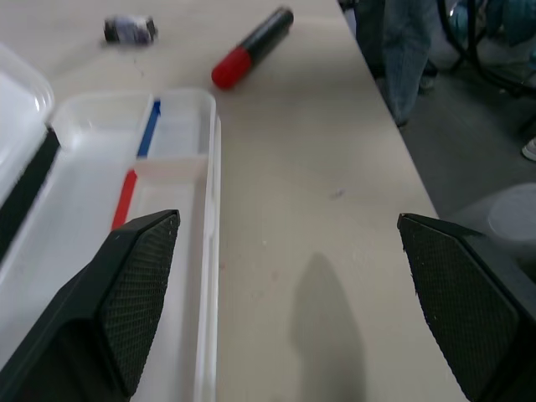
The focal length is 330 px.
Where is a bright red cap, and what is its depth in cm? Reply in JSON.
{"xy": [233, 67], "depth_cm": 23.2}
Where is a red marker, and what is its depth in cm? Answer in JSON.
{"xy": [269, 33], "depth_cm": 26.7}
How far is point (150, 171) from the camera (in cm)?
15.7
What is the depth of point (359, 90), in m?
0.239
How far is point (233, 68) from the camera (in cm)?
23.1
